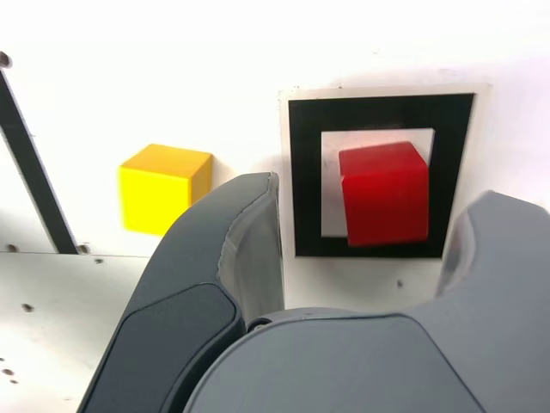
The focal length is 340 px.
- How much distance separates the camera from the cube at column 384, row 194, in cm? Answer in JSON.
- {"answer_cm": 16.4}
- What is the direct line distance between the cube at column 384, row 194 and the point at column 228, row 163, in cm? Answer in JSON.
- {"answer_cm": 9.7}
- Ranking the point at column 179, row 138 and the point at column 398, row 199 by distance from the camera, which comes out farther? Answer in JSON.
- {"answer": "point at column 179, row 138"}
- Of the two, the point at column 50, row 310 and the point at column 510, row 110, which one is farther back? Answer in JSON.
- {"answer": "point at column 50, row 310"}
